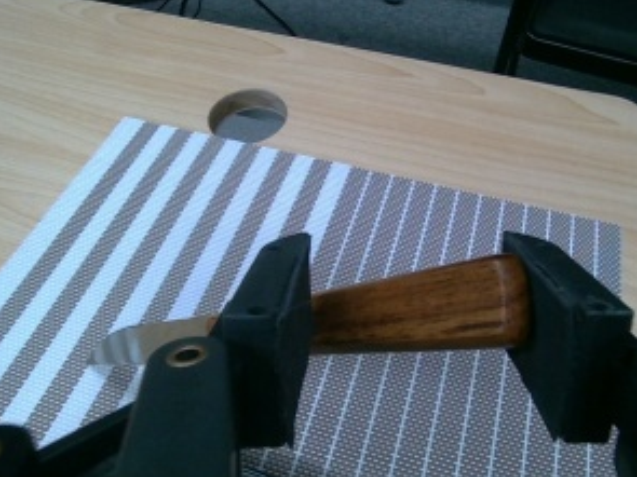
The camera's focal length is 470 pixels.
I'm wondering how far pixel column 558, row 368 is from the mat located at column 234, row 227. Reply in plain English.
The 3D distance between the mat located at column 234, row 227 and pixel column 558, row 368 comes to 20.4 cm.
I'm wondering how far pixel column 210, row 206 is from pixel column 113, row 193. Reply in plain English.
The 3D distance between pixel column 113, row 193 and pixel column 210, row 206 comes to 5.7 cm.
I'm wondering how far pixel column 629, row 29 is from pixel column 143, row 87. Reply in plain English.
The 3D distance between pixel column 143, row 87 and pixel column 629, row 29 comes to 73.8 cm.
